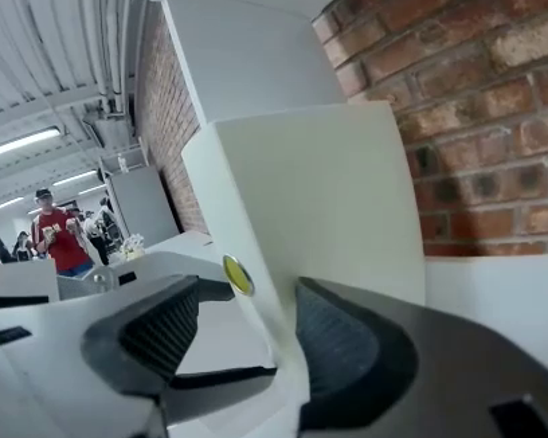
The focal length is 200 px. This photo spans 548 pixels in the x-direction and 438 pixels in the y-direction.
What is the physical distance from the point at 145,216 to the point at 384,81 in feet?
7.181

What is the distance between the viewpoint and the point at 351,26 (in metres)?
0.246

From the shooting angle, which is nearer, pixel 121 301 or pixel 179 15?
pixel 121 301

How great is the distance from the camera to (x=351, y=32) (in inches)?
10.01

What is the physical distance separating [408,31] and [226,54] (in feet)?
0.922

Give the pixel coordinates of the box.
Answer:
(309,196)

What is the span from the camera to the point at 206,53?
0.139m

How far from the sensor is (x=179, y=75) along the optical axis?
31.73 inches

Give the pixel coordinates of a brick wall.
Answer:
(525, 36)

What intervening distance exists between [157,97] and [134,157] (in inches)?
58.24

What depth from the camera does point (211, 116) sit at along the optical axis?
147mm

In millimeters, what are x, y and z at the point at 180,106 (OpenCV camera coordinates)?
(-513, -613, 934)

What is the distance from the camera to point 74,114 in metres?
1.996

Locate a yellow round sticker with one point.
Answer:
[237,274]

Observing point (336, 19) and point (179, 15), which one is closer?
point (179, 15)

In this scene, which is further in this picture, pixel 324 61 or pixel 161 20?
pixel 161 20

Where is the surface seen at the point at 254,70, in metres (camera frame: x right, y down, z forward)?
(-0.016, -0.148, 0.170)

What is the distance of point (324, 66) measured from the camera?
238 mm

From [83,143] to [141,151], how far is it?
2.075m

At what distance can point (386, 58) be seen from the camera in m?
0.246
